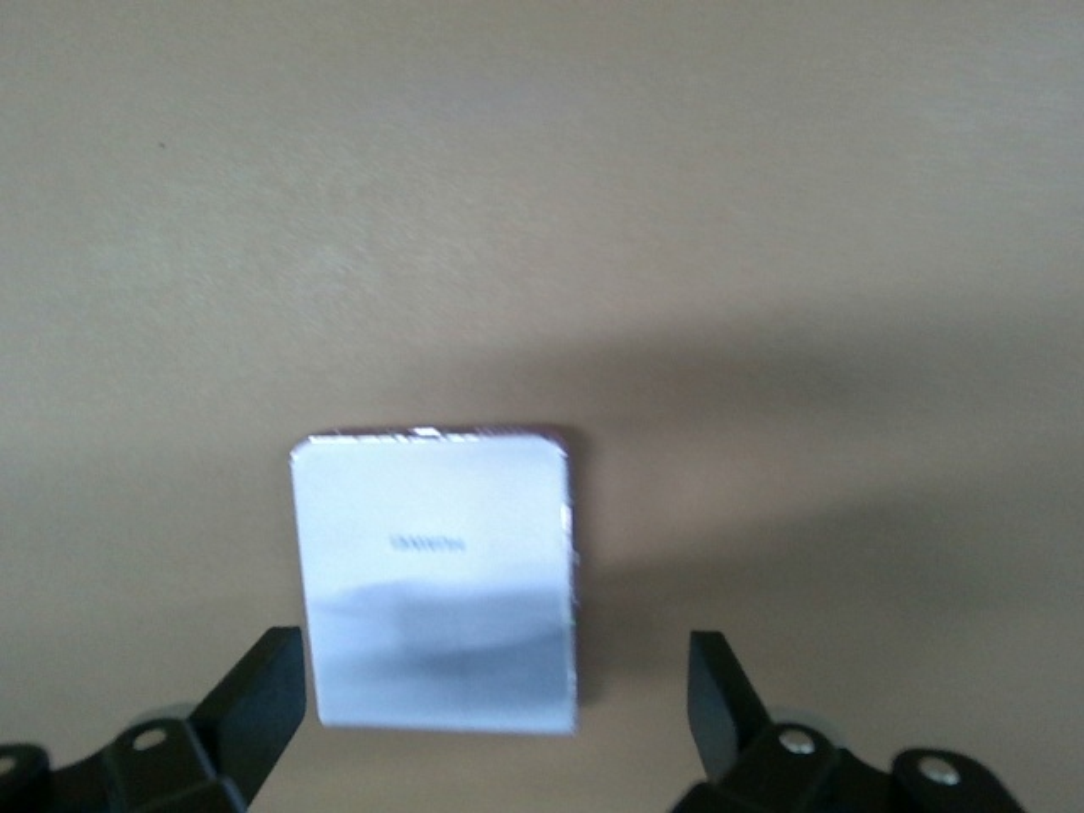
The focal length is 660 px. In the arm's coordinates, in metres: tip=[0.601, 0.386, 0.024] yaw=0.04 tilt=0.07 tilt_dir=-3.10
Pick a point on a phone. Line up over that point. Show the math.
Phone: at (437, 576)
Going straight down, the gripper lands at: (509, 622)
Error right in the picture ≈ -0.020 m
Error up in the picture ≈ 0.013 m
Picture right, in the arm's axes = (cos(yaw), sin(yaw)) = (cos(0.04), sin(0.04)) = (0.999, 0.040)
Picture up, in the arm's axes = (-sin(yaw), cos(yaw)) = (-0.040, 0.999)
Move = error right * picture right + error up * picture up = -0.020 * (0.999, 0.040) + 0.013 * (-0.040, 0.999) = (-0.021, 0.012) m
Target = tip + move = (0.601, 0.386) + (-0.021, 0.012) = (0.580, 0.398) m
Length of the move = sqrt((-0.021)^2 + 0.012^2) = 0.024 m
Lined up to begin with (within 0.02 m)? 0.024 >= 0.02, so no
